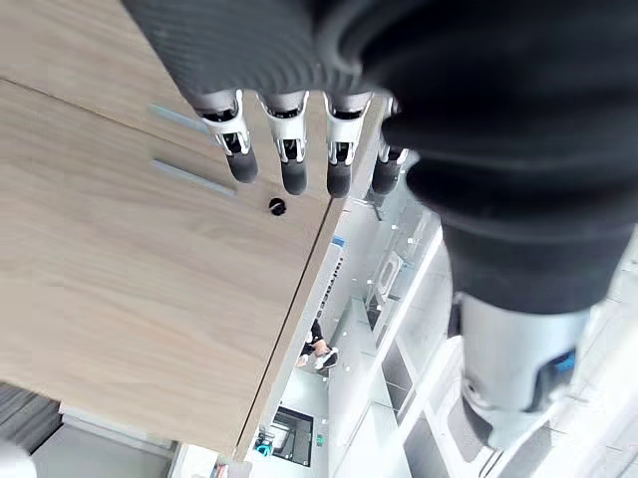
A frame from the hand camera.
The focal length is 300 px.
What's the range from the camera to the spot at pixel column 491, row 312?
6.4 centimeters
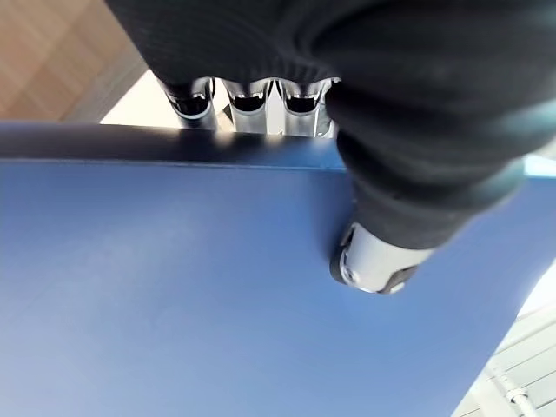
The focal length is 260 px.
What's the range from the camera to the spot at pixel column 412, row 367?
16.2 centimeters
